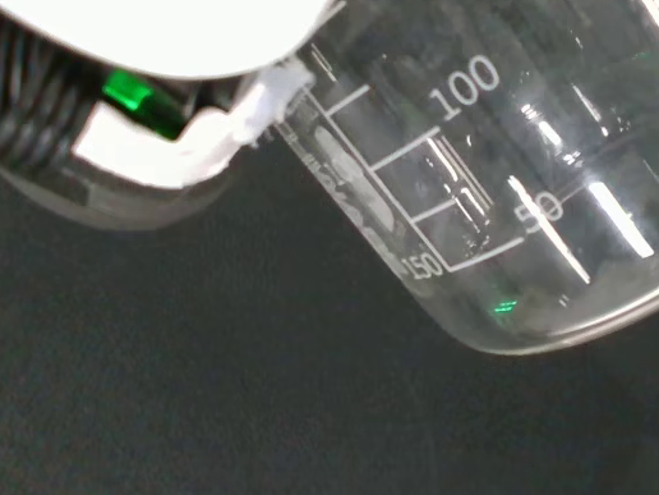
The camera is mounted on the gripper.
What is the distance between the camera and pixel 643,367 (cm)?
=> Its depth is about 31.5 centimeters.
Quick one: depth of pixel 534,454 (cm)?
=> Pixel 534,454 sits about 30.2 centimeters away.
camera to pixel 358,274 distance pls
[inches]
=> The depth is 10.7 inches.
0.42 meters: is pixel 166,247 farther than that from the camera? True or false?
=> False.
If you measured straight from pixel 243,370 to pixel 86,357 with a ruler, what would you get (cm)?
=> I'd say 5.0 centimeters.
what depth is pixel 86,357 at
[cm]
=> It's 24.6 centimeters away.
